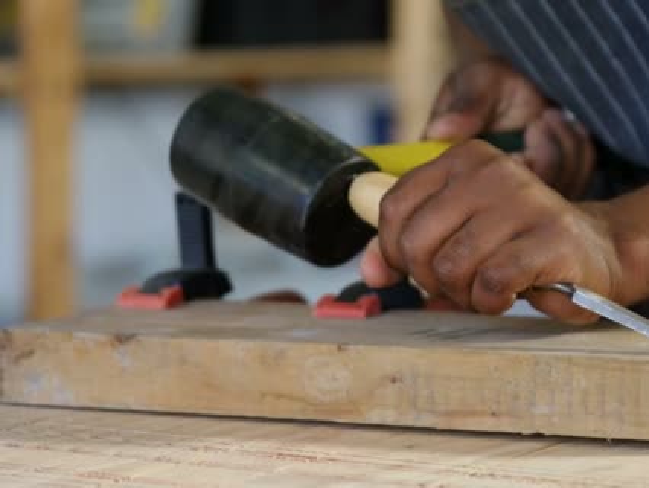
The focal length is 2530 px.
camera-nearest of the chisel blade at pixel (628, 319) and the yellow handle grip at pixel (404, 154): chisel blade
the spot at (47, 333) z distance from camera (metres): 1.21
the spot at (226, 197) z-depth (metres): 1.26
the spot at (335, 218) camera range (metres): 1.25
camera depth of the spot at (223, 400) (metres): 1.17
